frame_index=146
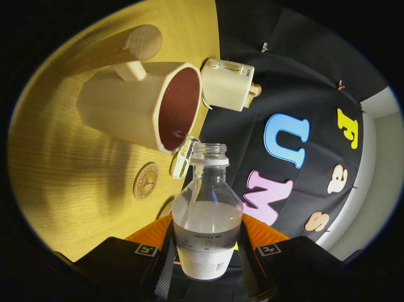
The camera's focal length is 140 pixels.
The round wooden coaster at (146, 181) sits 22.9 cm from the camera.
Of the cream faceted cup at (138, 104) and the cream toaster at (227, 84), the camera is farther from the cream toaster.
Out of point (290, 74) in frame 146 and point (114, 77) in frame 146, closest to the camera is point (114, 77) in frame 146.
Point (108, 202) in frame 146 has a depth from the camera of 14.5 cm.
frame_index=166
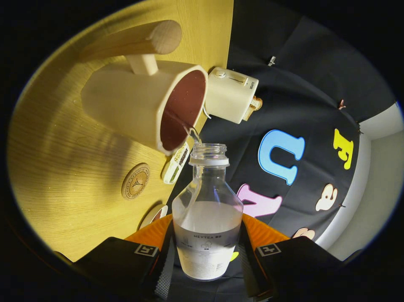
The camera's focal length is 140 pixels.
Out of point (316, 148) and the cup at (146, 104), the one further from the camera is point (316, 148).
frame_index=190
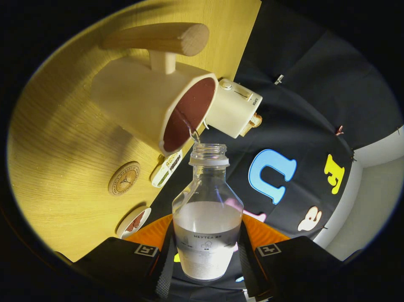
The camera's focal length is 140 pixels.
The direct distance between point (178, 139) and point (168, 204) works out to 64.6 cm.
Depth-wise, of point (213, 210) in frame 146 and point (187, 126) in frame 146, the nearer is point (213, 210) in frame 146.
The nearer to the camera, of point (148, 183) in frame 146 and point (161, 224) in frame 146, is point (161, 224) in frame 146.
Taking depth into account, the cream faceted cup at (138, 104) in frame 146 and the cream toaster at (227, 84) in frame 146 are 36.7 cm apart.
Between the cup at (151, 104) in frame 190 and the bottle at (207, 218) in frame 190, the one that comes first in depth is the cup.
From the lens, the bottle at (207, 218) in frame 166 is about 8.9 cm away.
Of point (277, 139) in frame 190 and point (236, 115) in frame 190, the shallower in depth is point (236, 115) in frame 190.
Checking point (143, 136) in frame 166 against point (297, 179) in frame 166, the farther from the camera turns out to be point (297, 179) in frame 166.
